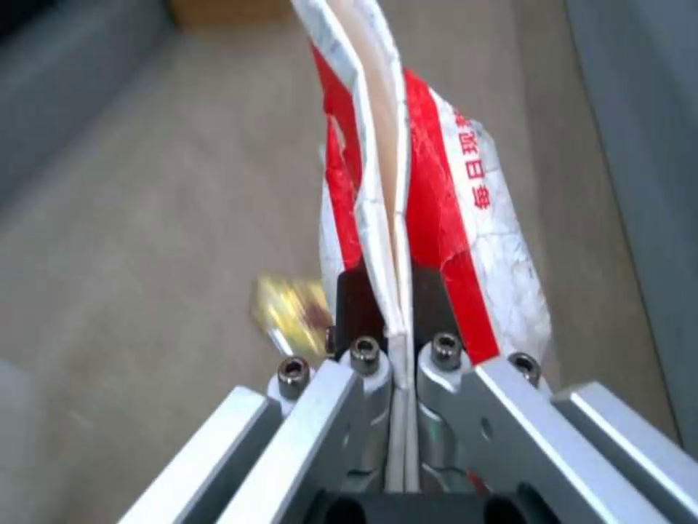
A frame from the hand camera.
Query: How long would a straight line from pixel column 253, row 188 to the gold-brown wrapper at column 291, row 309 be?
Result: 27.1 cm
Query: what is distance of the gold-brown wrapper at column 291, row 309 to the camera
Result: 52.9 cm
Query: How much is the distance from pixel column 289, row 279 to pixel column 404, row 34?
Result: 67.7 cm
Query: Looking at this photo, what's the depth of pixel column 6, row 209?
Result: 78.0 cm
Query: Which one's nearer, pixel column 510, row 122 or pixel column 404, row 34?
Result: pixel column 510, row 122
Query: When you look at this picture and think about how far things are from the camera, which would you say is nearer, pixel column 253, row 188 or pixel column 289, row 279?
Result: pixel column 289, row 279
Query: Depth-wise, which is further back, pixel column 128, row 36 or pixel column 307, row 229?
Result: pixel column 128, row 36
